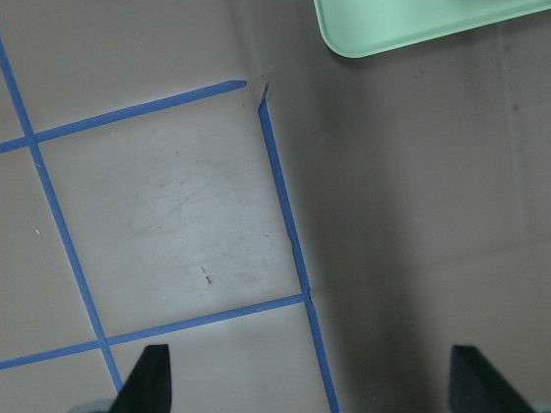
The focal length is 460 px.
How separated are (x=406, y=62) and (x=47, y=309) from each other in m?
0.467

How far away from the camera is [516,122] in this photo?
46.5 centimetres

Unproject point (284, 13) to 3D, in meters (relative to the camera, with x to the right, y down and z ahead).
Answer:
(0.009, -0.187, 0.443)

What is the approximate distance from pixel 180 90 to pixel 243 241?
0.554 feet

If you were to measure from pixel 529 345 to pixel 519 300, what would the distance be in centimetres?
5.7

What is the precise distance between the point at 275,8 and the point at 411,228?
26.3cm

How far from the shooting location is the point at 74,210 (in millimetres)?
483

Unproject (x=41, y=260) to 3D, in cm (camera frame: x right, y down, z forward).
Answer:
(-25.7, 5.9, 49.4)

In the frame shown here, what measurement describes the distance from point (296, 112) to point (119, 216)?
0.217 meters

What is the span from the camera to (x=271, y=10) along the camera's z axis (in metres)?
0.443

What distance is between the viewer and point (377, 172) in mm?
476

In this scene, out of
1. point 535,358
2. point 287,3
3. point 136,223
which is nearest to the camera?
point 287,3

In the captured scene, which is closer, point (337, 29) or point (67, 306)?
point (337, 29)

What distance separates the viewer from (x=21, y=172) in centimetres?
47.4

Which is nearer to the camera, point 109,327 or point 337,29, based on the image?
point 337,29

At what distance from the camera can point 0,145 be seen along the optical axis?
0.468m

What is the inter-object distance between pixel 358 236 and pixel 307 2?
0.790 feet

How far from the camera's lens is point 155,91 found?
45.8 cm

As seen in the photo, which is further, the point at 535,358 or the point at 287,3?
the point at 535,358

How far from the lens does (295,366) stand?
52.2 centimetres

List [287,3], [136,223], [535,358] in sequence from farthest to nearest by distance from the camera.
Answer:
1. [535,358]
2. [136,223]
3. [287,3]

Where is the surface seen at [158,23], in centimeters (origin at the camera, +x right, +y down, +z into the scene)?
(-11.4, -17.9, 44.4)

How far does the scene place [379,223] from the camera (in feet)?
1.598
